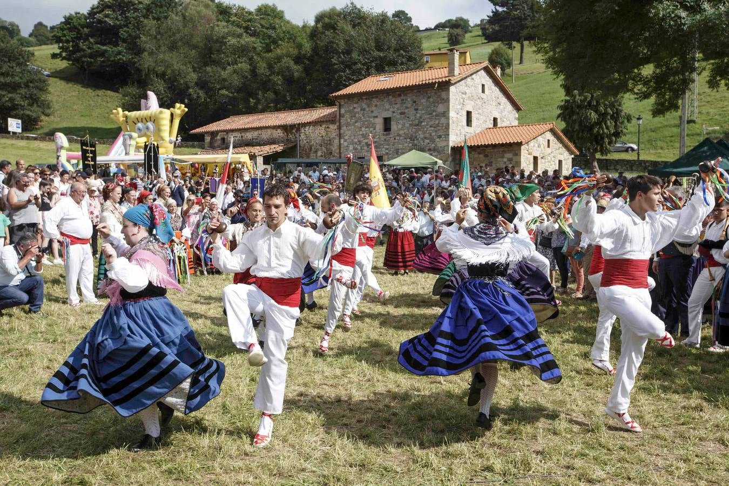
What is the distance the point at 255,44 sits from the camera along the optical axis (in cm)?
6256

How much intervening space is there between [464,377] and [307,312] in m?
3.42

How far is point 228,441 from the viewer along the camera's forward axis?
4430 mm

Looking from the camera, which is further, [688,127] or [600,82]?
[688,127]

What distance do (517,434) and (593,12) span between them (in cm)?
1670

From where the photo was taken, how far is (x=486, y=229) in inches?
196

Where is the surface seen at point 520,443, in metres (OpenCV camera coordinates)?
(1.16, 1.49, 4.49)

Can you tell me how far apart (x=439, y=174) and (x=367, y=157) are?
12099 millimetres

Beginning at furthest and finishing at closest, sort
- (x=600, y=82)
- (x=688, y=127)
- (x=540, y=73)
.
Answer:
1. (x=540, y=73)
2. (x=688, y=127)
3. (x=600, y=82)

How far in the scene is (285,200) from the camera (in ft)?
15.3

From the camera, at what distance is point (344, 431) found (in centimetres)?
473

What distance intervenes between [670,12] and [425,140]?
64.2 ft

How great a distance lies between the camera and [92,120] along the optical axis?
200 feet

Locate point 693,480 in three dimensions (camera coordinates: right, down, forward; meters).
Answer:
(2.13, 1.54, 3.92)

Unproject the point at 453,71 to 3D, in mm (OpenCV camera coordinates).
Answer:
(5120, -9883, 34812)

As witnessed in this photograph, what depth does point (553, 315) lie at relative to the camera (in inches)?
222

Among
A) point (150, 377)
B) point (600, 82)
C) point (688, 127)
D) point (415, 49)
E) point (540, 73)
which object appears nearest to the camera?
point (150, 377)

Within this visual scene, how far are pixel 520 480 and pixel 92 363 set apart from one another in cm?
294

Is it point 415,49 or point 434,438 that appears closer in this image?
point 434,438

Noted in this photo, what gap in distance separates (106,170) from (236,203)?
21.5 m

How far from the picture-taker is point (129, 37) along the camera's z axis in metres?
68.6

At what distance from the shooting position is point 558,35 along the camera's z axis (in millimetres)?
19125

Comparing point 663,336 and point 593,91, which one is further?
point 593,91
